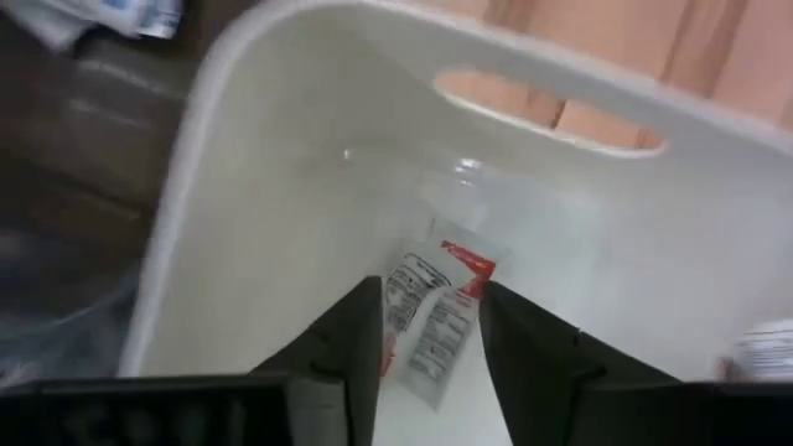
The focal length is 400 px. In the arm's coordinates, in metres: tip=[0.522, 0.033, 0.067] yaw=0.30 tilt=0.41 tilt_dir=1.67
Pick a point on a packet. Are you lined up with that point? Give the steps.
Packet: at (434, 316)
Spot straight below the gripper: (421, 286)
Offset right in the picture ≈ 0.005 m
Offset up in the picture ≈ -0.011 m
Picture right, in the arm's axes = (cos(yaw), sin(yaw)) = (cos(0.30), sin(0.30)) = (0.955, 0.296)
Picture up, in the arm's axes = (-sin(yaw), cos(yaw)) = (-0.296, 0.955)
Move = offset right × picture right + offset up × picture up = 0.005 × (0.955, 0.296) + (-0.011) × (-0.296, 0.955) = (0.008, -0.009) m
Goal = tip + move = (0.522, 0.033) + (0.008, -0.009) = (0.530, 0.024) m
Length of the move = √(0.008² + (-0.009)²) = 0.012 m
Lined up (within 0.02 m)? 0.012 < 0.02, so yes
